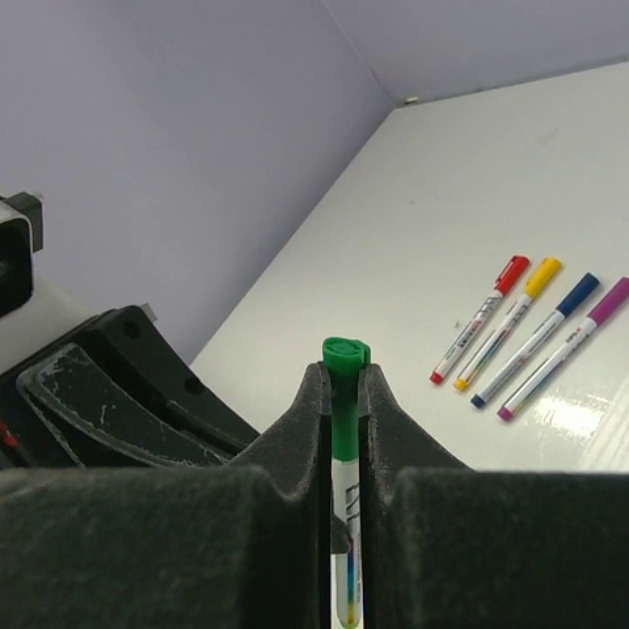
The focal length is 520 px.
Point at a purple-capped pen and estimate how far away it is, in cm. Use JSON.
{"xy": [623, 288], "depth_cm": 38.2}
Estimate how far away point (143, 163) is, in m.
0.723
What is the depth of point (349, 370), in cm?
13.6
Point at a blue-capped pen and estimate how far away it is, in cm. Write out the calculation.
Position in the image: (585, 287)
Edges: (476, 405), (594, 277)
Size in pixels = sqrt((594 - 476)**2 + (405 - 277)**2) = 174 px
Actual size ~ 13.7 cm
Distance from the camera = focal length * actual size / size in pixels = 520 * 13.7 / 174 = 40.9 cm
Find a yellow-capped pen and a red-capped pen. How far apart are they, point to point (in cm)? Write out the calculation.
Yellow-capped pen: at (547, 269), depth ~ 44.0 cm
Red-capped pen: at (518, 265), depth ~ 46.6 cm
Gap in the image plane ~ 1.8 cm
Depth gap = 46.6 - 44.0 = 2.6 cm
Straight-line distance = sqrt(gap in the image plane**2 + depth gap**2) = sqrt(1.8**2 + 2.6**2) = 3.2 cm
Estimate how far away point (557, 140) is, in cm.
55.4
